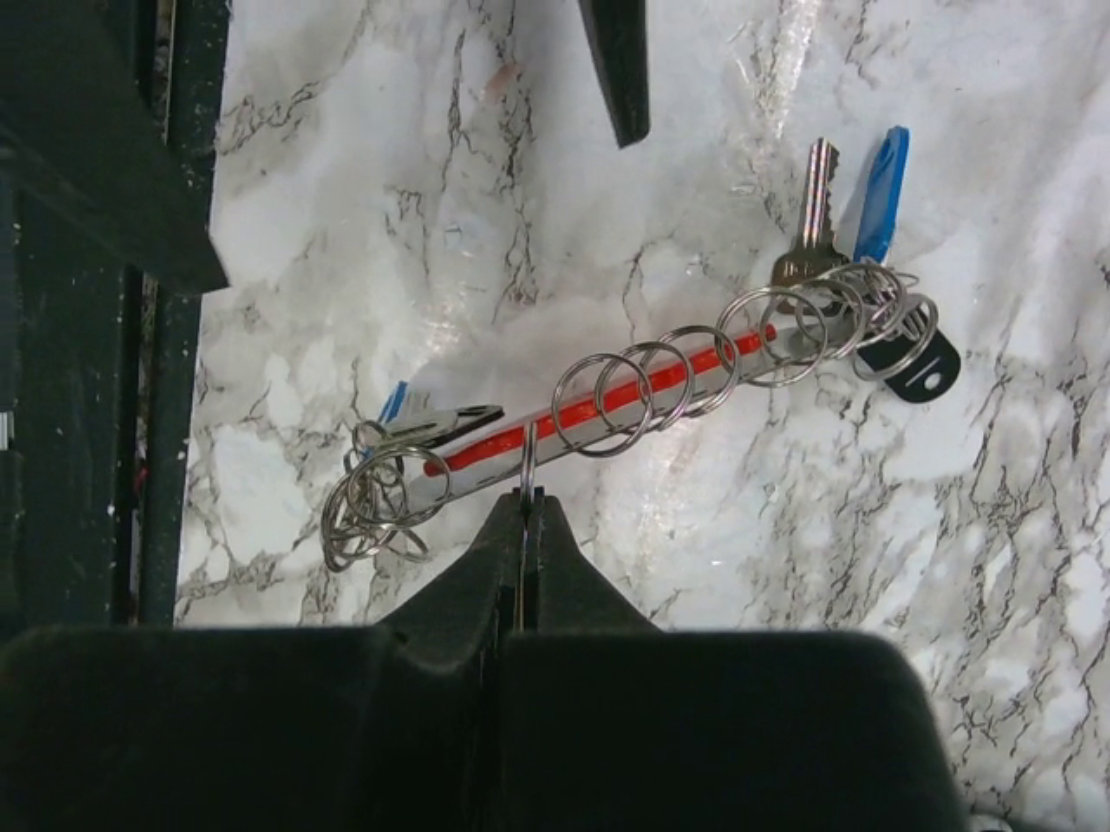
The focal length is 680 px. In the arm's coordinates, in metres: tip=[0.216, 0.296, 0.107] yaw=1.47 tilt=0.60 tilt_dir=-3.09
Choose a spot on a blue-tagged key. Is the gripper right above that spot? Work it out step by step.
Blue-tagged key: pixel (885, 181)
Going straight down, the gripper lands at: (570, 403)
Gap right in the image ~ 0.093 m
Gap up in the image ~ 0.072 m
Image right, in the arm's axes = (cos(yaw), sin(yaw)) = (cos(1.47), sin(1.47)) = (0.101, 0.995)
Image up, in the arm's axes = (-sin(yaw), cos(yaw)) = (-0.995, 0.101)
Move = gap right * image right + gap up * image up = 0.093 * (0.101, 0.995) + 0.072 * (-0.995, 0.101) = (-0.062, 0.100) m
Target = tip + move = (0.216, 0.296) + (-0.062, 0.100) = (0.154, 0.396) m
Length of the move = sqrt((-0.062)**2 + 0.100**2) = 0.118 m
Lined up (within 0.02 m)? 0.118 >= 0.02, so no
